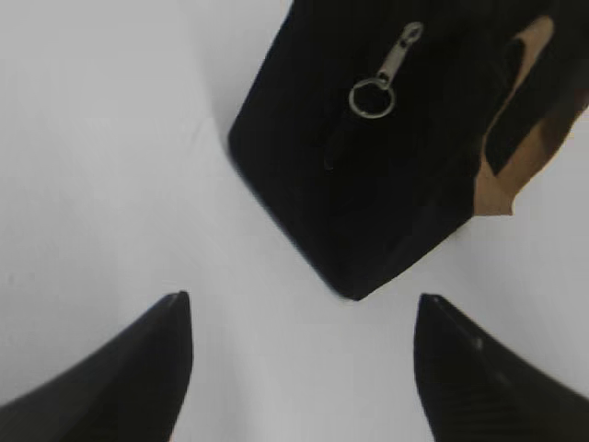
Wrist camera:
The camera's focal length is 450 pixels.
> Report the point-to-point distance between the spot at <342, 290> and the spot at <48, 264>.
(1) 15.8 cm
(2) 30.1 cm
(1) 15.8 cm
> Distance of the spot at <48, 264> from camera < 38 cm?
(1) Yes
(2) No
(1) Yes
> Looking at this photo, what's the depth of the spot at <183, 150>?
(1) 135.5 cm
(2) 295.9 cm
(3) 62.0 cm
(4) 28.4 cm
(4) 28.4 cm
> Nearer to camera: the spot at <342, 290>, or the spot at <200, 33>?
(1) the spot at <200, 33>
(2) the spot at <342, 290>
(2) the spot at <342, 290>
